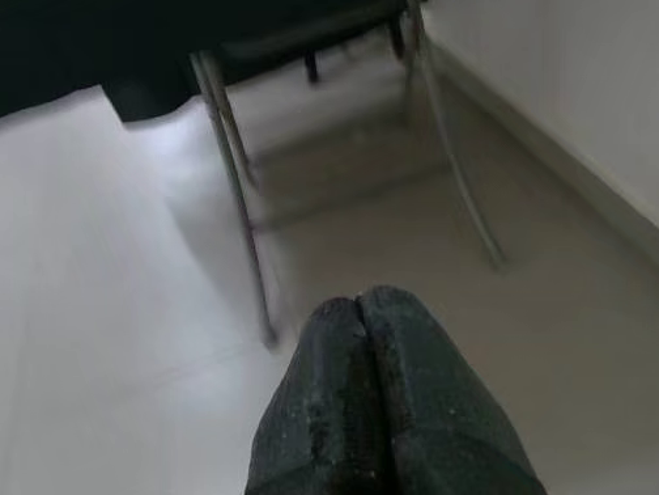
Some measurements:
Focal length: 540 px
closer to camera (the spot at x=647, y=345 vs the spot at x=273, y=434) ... spot at x=273, y=434
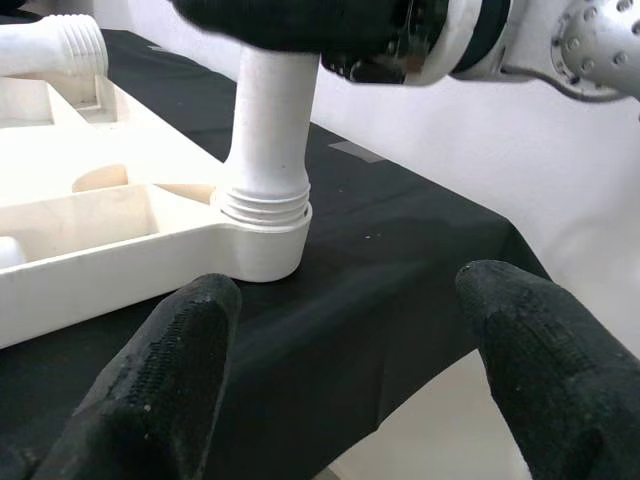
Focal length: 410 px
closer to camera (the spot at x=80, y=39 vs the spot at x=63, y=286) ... spot at x=63, y=286
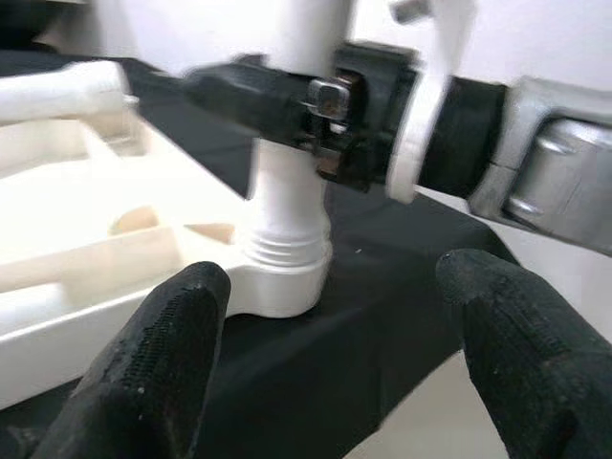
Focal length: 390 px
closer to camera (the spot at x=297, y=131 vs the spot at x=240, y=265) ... spot at x=297, y=131
